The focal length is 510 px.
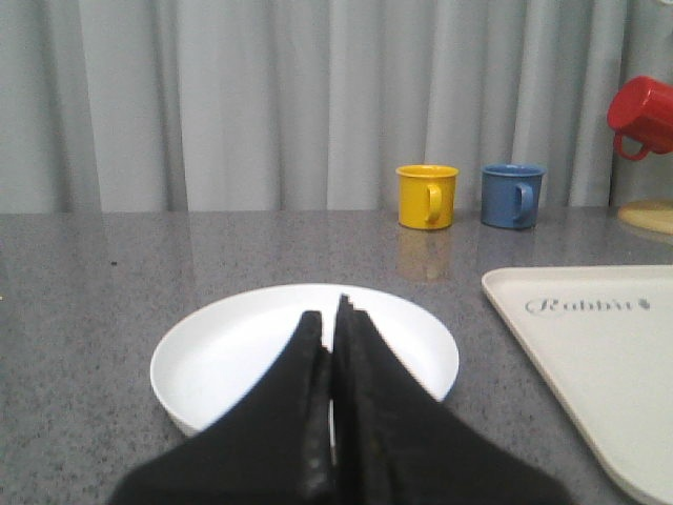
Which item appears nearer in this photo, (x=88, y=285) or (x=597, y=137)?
(x=88, y=285)

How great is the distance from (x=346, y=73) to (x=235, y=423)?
2.160ft

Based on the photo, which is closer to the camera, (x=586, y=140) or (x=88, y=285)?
(x=88, y=285)

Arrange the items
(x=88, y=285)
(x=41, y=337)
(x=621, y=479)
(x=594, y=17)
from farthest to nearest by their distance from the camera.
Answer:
(x=594, y=17)
(x=88, y=285)
(x=41, y=337)
(x=621, y=479)

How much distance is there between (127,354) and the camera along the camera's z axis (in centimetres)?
35.8

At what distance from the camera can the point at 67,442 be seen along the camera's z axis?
26.9 centimetres

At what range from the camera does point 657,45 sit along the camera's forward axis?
2.240 feet

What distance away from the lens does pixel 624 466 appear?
24.4cm

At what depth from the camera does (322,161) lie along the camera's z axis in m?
0.733

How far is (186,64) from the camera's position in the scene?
26.65 inches

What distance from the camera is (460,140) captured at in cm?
71.6

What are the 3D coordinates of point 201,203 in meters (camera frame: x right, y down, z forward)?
(-0.194, -0.036, 0.735)

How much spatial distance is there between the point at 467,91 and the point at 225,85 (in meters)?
0.324

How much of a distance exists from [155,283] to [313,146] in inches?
12.85

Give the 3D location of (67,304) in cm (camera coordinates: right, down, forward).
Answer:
(-22.8, 6.4, 43.9)

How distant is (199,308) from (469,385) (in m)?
0.227

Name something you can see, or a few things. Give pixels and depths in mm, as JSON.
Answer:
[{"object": "white plate", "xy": [253, 352], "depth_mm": 353}]

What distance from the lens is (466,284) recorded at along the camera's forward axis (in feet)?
1.532
